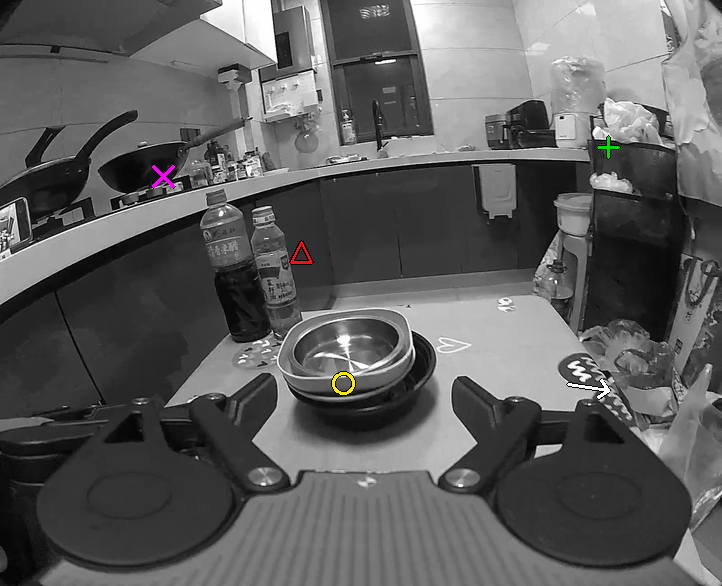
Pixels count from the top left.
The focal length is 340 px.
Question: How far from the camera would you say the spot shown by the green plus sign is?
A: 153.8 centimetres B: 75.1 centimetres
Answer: B

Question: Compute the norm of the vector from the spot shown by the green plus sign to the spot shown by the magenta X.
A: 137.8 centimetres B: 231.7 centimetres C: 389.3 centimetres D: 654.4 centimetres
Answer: A

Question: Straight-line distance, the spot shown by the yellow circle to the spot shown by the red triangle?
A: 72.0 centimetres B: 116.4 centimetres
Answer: B

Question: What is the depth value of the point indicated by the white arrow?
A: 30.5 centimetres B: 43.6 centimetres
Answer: A

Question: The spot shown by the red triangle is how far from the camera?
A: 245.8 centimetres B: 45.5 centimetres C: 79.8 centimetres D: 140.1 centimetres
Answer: D

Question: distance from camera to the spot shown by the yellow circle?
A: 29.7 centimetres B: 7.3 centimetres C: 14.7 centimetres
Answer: A

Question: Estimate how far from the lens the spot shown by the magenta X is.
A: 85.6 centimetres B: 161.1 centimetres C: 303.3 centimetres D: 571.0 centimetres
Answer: A

